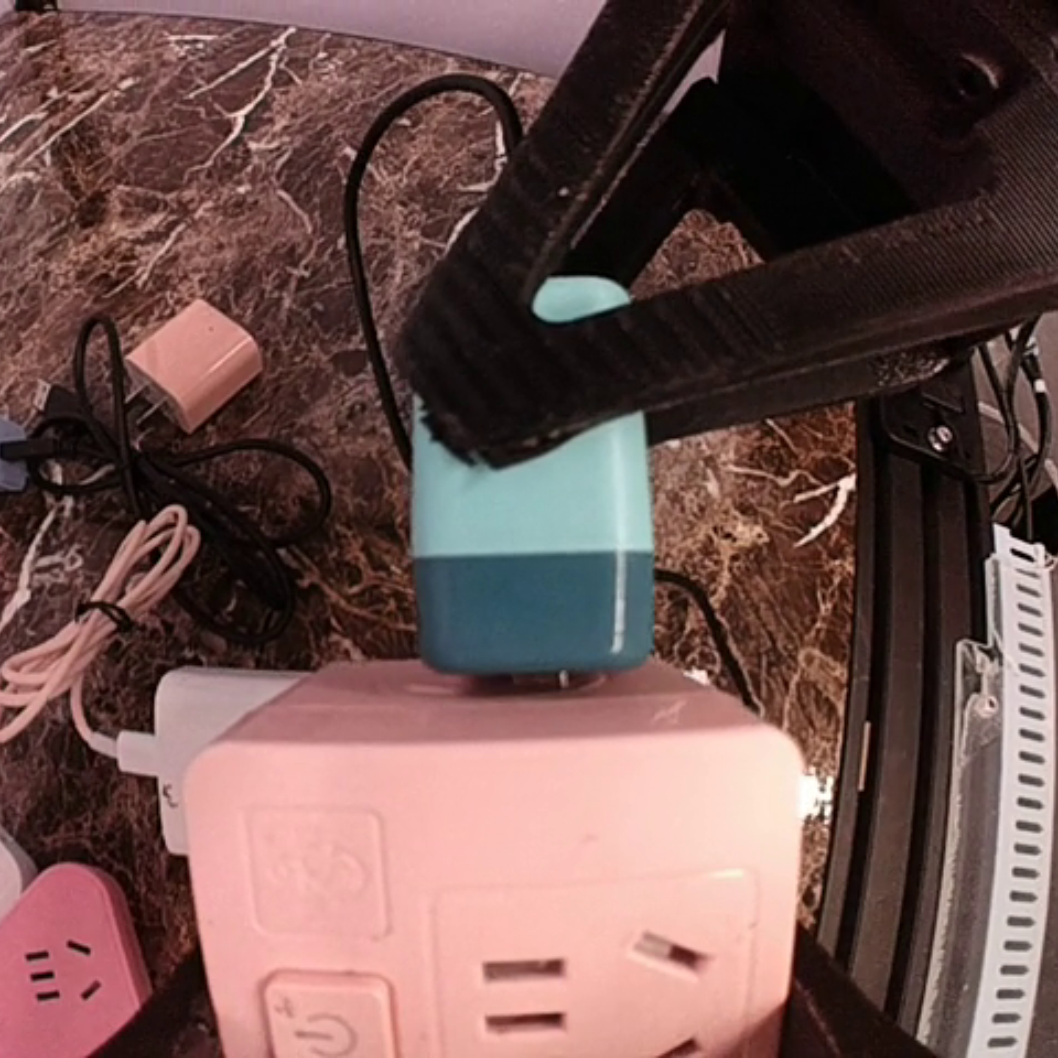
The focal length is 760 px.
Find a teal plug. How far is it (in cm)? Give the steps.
Position in the image: (536, 552)
Endpoints: (413, 541), (651, 541)
Apparent span = 651 - 413 = 238 px
Real span ≈ 2.5 cm
Distance from the camera = focal length × real span / apparent span = 760 × 2.5 / 238 = 8.0 cm
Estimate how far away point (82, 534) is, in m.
0.270
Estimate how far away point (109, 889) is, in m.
0.192
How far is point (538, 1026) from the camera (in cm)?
6.2
